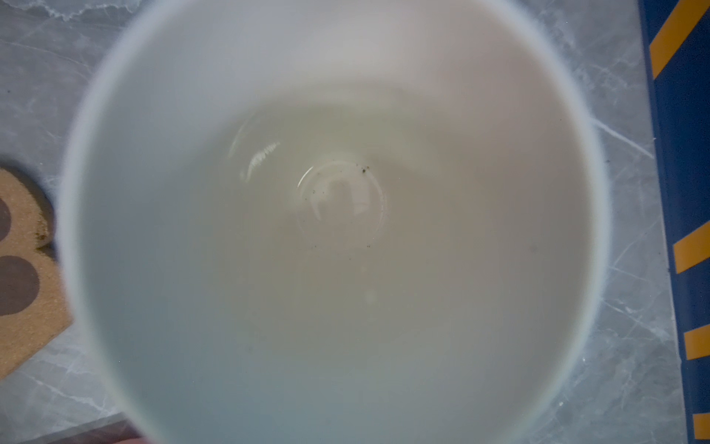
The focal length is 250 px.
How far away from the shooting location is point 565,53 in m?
0.160

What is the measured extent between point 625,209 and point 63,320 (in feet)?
1.200

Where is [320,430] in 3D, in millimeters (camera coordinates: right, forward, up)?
(-6, 59, -48)

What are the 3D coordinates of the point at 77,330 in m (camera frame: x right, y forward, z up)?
(-0.164, 0.151, -0.066)

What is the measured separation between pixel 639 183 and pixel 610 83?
68 millimetres

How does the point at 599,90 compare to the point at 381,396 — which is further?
the point at 599,90

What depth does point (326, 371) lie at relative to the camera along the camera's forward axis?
0.216 feet

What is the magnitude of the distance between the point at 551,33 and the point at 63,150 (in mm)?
302

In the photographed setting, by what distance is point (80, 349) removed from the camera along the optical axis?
15.2cm

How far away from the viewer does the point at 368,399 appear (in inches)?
2.41

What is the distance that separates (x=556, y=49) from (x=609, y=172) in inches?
3.37

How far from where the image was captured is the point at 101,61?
0.140 metres

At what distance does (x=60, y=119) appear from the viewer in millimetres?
141

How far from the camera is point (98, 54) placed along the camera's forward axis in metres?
0.139

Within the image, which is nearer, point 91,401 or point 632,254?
point 91,401

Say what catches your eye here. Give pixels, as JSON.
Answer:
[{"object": "cream-white mug", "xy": [337, 215]}]

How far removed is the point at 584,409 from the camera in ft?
0.607

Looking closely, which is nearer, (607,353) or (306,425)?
(306,425)
